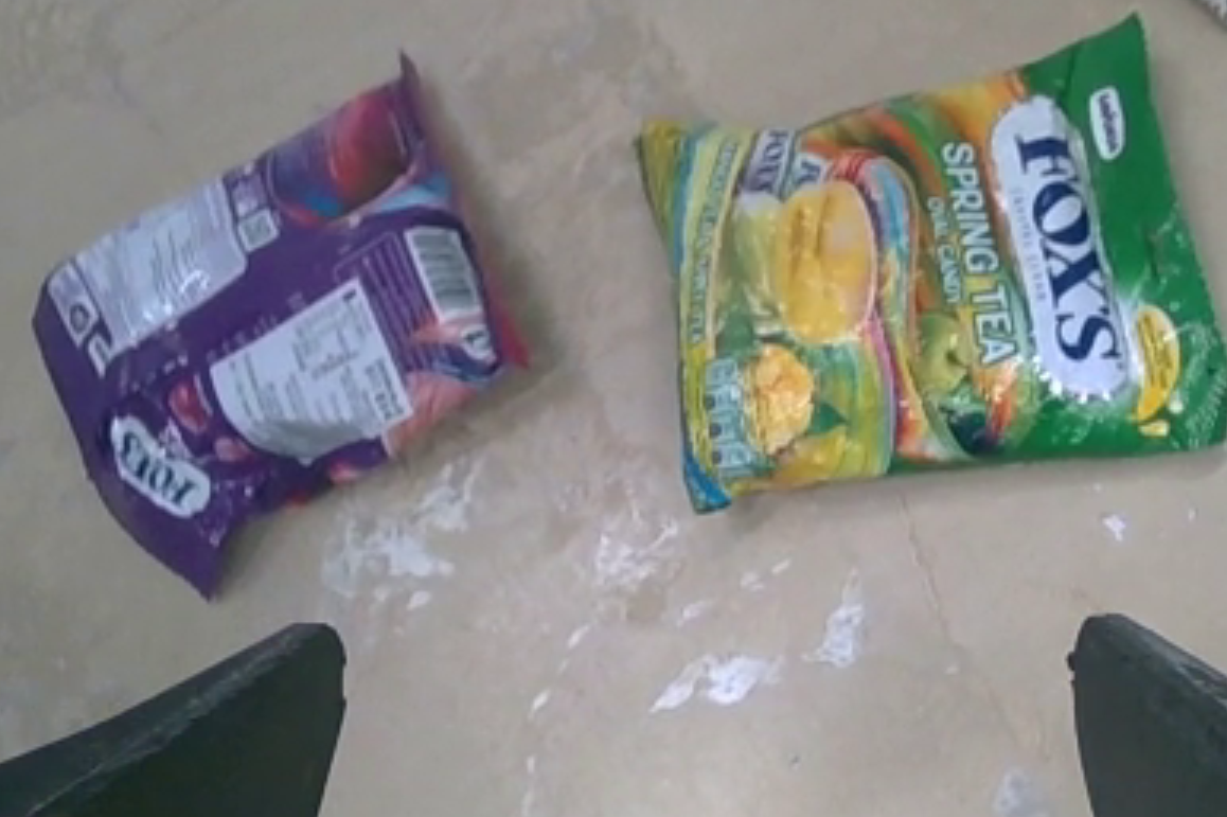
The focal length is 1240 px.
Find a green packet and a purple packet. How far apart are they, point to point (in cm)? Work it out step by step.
Green packet: at (929, 281), depth ≈ 36.4 cm
Purple packet: at (287, 322), depth ≈ 39.6 cm
Difference across the image ≈ 20.2 cm
Depth difference = 39.6 − 36.4 = 3.2 cm
Distance = √(difference across the image² + depth difference²) = √(20.2² + 3.2²) = 20.5 cm
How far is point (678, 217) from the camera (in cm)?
38.7
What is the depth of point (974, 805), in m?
0.36
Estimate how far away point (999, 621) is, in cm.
36.9
